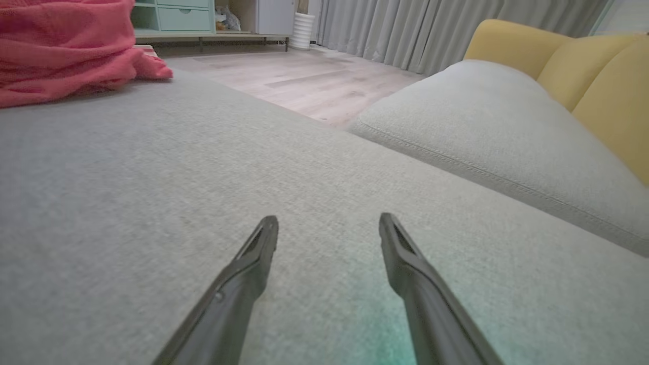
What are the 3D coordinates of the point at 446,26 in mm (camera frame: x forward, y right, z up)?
(2806, 1393, 2029)

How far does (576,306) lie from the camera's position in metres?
0.12

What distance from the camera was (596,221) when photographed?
1.072ft

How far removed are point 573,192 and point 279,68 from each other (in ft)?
7.33

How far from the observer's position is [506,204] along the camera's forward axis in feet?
0.69

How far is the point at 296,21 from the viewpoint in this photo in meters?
2.79

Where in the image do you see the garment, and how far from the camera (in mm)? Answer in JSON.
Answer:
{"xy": [61, 45], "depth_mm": 210}

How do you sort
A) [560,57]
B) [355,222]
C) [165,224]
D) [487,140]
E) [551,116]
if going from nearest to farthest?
1. [165,224]
2. [355,222]
3. [487,140]
4. [551,116]
5. [560,57]

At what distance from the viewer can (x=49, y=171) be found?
143 millimetres

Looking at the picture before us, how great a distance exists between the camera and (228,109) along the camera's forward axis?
0.862 ft

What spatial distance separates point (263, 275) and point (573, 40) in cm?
265.9

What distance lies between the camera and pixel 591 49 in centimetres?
111.8

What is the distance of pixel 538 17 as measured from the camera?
2390 mm

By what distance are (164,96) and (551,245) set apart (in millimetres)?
370

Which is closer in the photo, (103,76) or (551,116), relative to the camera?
(103,76)

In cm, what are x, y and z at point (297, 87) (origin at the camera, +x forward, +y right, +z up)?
(175.2, -19.2, 80.7)

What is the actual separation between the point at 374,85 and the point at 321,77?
1.568ft

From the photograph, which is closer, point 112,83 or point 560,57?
point 112,83
